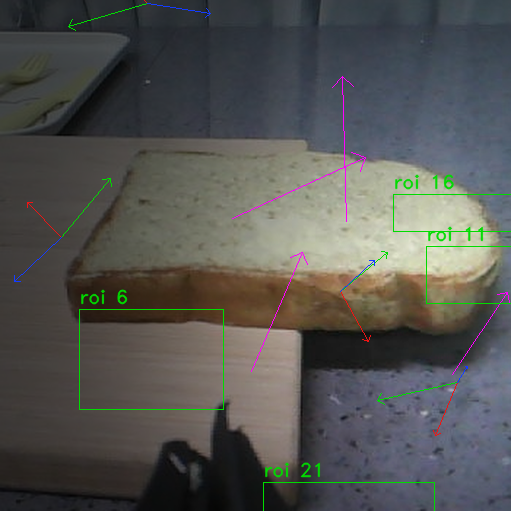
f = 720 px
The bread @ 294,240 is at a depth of 25.1cm.
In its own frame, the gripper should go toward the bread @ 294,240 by 3.1cm right and 0.1cm up.
